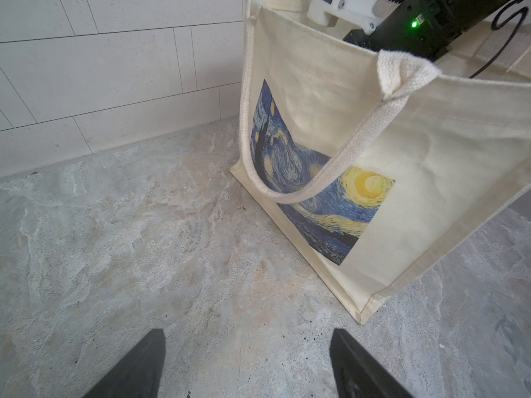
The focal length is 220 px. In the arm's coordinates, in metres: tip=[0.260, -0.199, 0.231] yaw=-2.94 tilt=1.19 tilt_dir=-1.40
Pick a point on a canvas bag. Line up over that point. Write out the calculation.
Canvas bag: at (451, 144)
Where the gripper would land: (235, 386)
Error right in the image ≈ 0.142 m
Error up in the image ≈ 0.110 m
Image right, in the arm's axes = (cos(yaw), sin(yaw)) = (cos(-2.94), sin(-2.94)) = (-0.980, -0.200)
Image up, in the arm's axes = (-sin(yaw), cos(yaw)) = (0.200, -0.980)
Move = error right × image right + error up × image up = 0.142 × (-0.980, -0.200) + 0.110 × (0.200, -0.980) = (-0.117, -0.136) m
Target = tip + move = (0.260, -0.199) + (-0.117, -0.136) = (0.143, -0.335) m
Distance to move = √((-0.117)² + (-0.136)²) = 0.179 m
Lined up before moving (within 0.02 m)? 0.179 ≥ 0.02, so no
